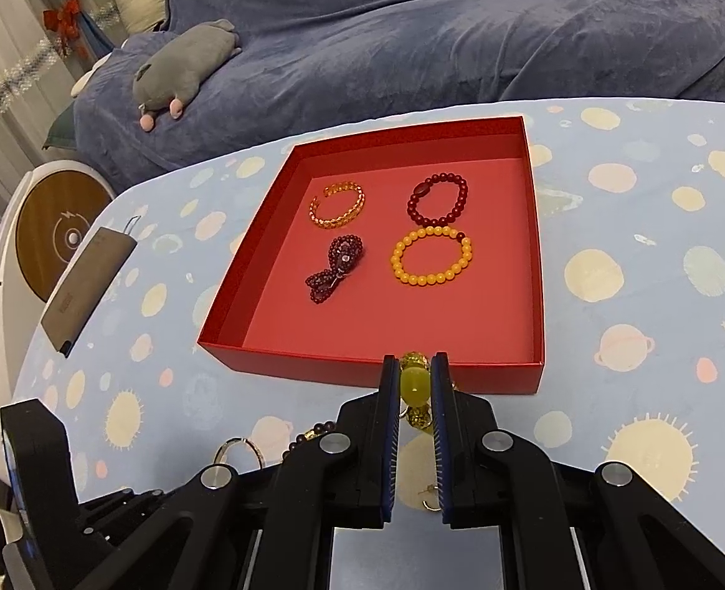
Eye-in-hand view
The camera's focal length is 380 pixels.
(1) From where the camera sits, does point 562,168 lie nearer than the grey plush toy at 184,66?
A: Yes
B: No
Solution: A
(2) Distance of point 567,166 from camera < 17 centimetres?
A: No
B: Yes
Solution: A
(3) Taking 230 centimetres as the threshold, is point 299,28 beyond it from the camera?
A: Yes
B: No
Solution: B
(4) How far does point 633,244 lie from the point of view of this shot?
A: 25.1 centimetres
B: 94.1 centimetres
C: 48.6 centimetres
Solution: A
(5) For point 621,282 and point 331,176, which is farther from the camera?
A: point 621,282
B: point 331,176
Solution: B
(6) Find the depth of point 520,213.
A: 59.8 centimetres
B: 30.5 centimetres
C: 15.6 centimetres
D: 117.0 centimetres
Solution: B
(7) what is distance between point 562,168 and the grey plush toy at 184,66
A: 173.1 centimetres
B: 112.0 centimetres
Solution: B
